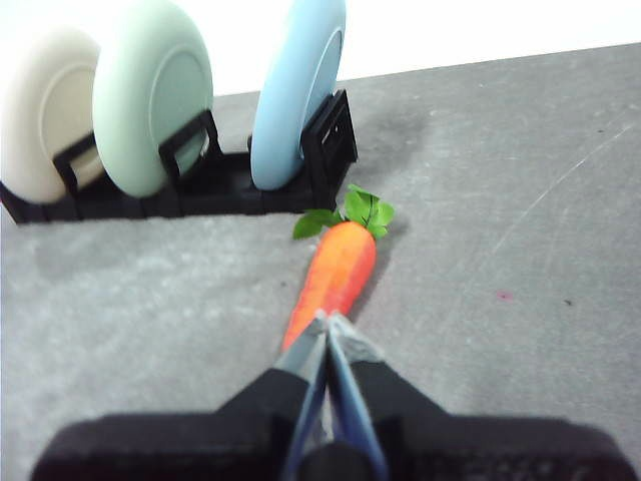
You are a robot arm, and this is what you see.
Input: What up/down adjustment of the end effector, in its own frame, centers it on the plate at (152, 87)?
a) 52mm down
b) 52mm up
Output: b)
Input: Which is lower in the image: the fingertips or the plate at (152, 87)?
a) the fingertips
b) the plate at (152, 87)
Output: a)
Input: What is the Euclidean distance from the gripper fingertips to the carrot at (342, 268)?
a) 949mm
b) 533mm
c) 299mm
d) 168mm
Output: d)
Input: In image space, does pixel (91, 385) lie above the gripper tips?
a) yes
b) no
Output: b)
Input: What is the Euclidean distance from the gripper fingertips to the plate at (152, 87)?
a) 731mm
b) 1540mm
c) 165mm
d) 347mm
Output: d)
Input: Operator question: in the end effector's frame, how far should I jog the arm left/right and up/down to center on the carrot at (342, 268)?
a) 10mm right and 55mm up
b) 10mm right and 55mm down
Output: b)
